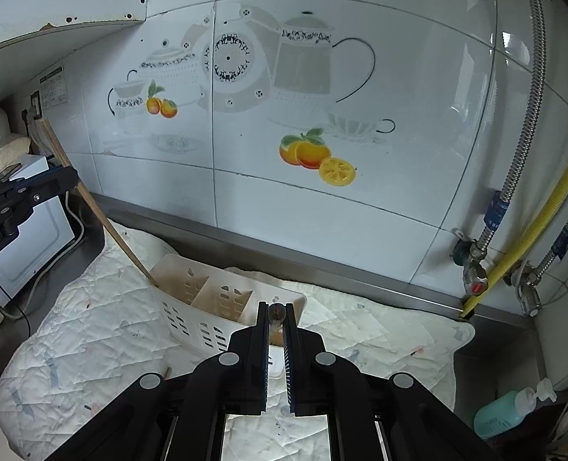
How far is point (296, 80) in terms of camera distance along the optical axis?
10.04 inches

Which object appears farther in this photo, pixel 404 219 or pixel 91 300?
pixel 91 300

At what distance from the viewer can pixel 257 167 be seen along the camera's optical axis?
1.102ft

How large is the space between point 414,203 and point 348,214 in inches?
3.57

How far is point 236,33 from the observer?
0.770 ft

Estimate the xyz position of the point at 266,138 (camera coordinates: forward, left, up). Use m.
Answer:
(0.308, 0.021, 0.118)

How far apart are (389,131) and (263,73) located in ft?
0.525

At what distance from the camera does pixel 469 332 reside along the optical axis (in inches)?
12.76

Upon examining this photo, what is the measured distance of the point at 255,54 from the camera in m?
0.247

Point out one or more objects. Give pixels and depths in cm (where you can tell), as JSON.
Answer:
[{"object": "teal soap bottle", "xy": [508, 409]}, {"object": "quilted mat", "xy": [376, 337], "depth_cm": 38.6}, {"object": "holder", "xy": [207, 296], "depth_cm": 31.2}, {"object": "wooden utensil handle", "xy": [276, 313]}]

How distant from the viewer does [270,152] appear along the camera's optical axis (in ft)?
1.044

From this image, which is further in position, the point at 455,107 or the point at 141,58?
the point at 141,58

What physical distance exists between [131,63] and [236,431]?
56.9 centimetres

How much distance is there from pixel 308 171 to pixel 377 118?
11.1 cm

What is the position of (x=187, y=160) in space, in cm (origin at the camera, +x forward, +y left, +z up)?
(36.4, 14.9, 11.2)

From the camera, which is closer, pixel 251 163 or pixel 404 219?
pixel 404 219

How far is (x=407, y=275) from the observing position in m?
0.355

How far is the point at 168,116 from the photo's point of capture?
0.326 m
